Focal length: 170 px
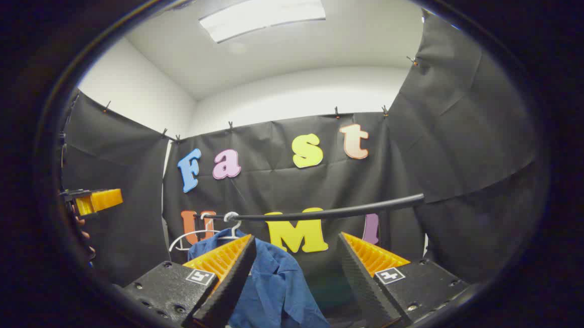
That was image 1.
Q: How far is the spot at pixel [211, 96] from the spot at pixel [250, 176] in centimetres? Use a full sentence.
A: The actual distance between the spot at pixel [211, 96] and the spot at pixel [250, 176] is close to 199.0 cm.
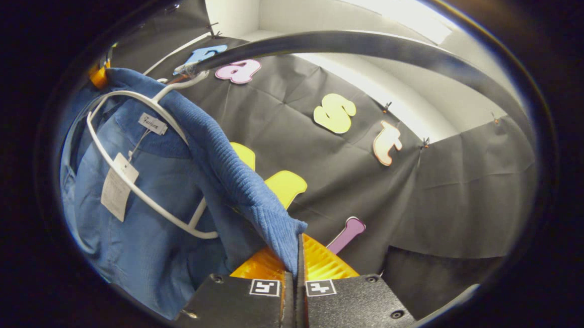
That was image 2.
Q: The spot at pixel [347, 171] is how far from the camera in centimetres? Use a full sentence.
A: From the look of it, the spot at pixel [347, 171] is 65.9 cm from the camera.
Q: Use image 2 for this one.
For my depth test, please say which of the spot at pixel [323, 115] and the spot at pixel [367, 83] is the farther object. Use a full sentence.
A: Of the pair the spot at pixel [323, 115] and the spot at pixel [367, 83], the one farther out is the spot at pixel [367, 83].
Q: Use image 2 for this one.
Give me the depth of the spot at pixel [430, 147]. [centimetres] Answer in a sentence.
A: The camera's distance to the spot at pixel [430, 147] comes out to 77.7 cm.
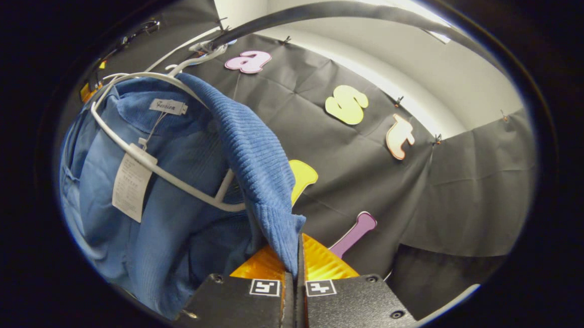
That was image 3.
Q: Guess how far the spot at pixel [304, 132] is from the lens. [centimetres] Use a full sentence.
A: Relative to the camera, the spot at pixel [304, 132] sits at a depth of 60.2 cm.
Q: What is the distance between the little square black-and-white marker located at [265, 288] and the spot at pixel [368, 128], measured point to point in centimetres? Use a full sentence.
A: Between the little square black-and-white marker located at [265, 288] and the spot at pixel [368, 128], the distance is 76.2 cm.
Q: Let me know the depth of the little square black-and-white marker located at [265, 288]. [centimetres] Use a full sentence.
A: From the look of it, the little square black-and-white marker located at [265, 288] is 5.2 cm from the camera.
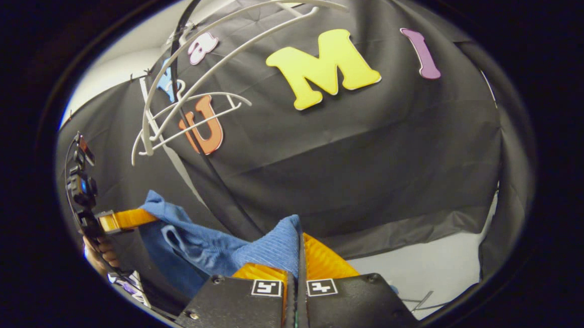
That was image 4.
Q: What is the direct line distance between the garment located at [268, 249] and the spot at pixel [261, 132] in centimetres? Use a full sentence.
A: As the crow flies, the garment located at [268, 249] to the spot at pixel [261, 132] is 62.9 cm.
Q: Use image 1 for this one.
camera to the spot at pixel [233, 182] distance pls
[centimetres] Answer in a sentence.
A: The camera's distance to the spot at pixel [233, 182] comes out to 97.2 cm.
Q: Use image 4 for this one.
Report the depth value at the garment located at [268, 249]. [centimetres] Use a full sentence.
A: Measured from the camera, the garment located at [268, 249] is 9.9 cm away.
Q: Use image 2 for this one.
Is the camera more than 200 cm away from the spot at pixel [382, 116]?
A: no
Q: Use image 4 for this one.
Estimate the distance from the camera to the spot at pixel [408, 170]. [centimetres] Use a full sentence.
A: Relative to the camera, the spot at pixel [408, 170] sits at a depth of 57.7 cm.
